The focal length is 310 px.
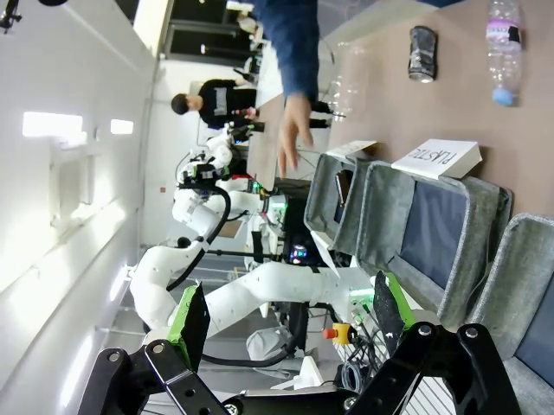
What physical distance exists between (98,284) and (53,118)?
2.171 meters

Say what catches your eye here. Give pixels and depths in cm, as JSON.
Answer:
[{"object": "dark can", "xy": [421, 54], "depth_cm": 51.3}]

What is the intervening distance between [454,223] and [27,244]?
2.555 meters

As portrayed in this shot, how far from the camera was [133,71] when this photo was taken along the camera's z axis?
4212 mm

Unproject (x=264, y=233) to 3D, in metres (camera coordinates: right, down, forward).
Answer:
(-0.089, 0.145, 2.180)

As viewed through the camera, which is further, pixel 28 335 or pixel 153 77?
pixel 153 77

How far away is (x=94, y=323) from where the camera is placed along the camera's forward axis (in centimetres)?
318.3

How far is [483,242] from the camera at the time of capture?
35.7cm

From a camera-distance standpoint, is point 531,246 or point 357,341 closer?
point 531,246

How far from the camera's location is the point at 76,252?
108.83 inches

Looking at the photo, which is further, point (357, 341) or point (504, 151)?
point (357, 341)

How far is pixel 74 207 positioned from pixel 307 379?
2781mm

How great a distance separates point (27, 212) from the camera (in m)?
1.819

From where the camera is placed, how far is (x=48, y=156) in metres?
2.107

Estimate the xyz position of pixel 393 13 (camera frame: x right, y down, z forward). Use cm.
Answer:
(93.5, -161.0, 206.3)

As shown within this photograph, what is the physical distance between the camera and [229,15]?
5243 millimetres

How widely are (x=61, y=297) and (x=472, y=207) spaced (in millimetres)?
3065

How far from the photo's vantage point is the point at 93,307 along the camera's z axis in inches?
125.77
